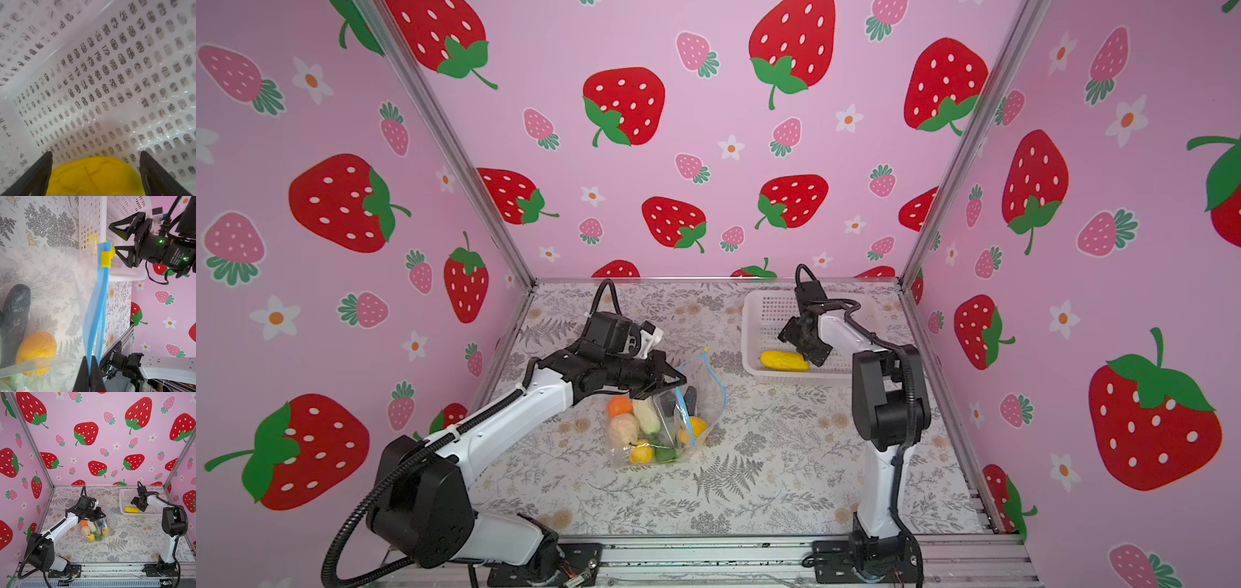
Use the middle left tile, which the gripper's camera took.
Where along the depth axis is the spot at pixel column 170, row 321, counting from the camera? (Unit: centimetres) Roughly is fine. approx. 64 cm
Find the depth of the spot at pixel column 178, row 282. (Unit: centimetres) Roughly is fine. approx. 60 cm
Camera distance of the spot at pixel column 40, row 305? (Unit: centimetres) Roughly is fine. approx. 22 cm
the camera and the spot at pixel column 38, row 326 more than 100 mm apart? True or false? true
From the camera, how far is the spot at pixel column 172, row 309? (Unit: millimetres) approx. 626 mm
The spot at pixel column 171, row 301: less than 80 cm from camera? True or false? true
